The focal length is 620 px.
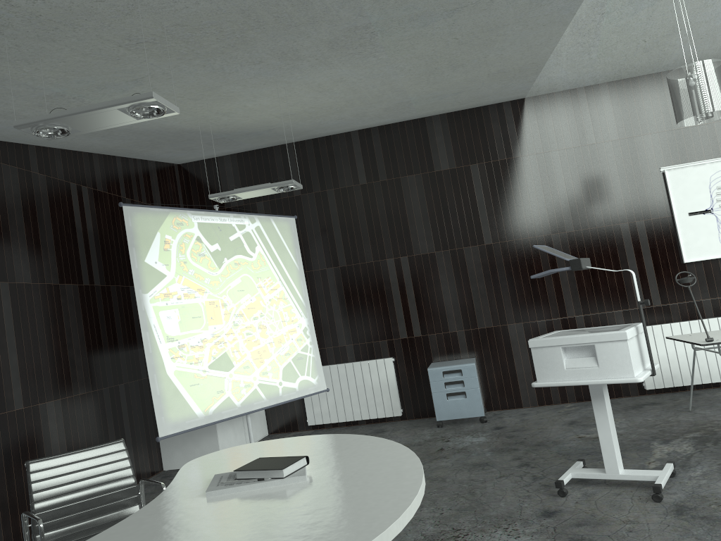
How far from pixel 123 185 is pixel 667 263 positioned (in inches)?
216

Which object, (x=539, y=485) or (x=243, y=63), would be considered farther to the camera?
(x=539, y=485)

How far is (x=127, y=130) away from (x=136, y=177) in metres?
1.50

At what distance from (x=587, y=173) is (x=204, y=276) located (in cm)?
404

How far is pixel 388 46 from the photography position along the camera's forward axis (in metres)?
3.78

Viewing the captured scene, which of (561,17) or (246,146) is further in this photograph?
(246,146)

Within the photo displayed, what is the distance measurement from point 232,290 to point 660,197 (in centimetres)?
438

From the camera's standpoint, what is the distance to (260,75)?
3932mm

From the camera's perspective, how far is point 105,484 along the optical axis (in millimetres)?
3062

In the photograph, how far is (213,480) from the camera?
6.53ft

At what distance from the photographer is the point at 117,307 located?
5621mm

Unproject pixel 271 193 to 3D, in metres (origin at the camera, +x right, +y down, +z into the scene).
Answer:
(-0.61, -0.53, 4.30)

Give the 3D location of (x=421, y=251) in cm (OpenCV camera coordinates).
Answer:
(66, -21, 680)

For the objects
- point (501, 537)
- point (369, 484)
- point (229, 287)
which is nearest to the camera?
point (369, 484)

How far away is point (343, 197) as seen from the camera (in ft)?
23.0

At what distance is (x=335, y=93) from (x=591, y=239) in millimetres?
3227

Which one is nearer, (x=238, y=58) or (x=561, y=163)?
(x=238, y=58)

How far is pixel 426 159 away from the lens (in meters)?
6.87

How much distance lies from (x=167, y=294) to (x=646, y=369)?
3471mm

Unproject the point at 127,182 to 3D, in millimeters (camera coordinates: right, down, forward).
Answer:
(-2309, -874, 6177)

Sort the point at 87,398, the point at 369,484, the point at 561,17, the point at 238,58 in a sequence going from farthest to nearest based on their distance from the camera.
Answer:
the point at 87,398, the point at 561,17, the point at 238,58, the point at 369,484

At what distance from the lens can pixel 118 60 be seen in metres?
3.19

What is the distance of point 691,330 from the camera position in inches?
244
